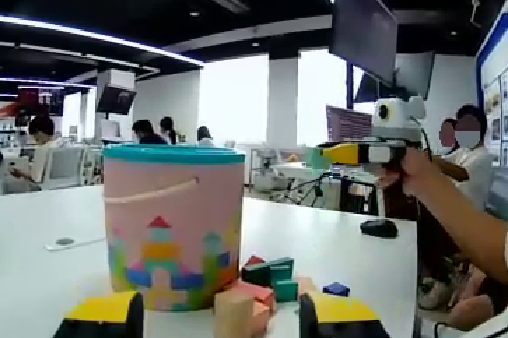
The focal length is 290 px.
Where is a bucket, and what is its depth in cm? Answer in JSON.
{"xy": [174, 197], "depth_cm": 32.3}
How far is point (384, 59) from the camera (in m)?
1.078
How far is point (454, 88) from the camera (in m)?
3.174
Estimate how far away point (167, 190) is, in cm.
32.1
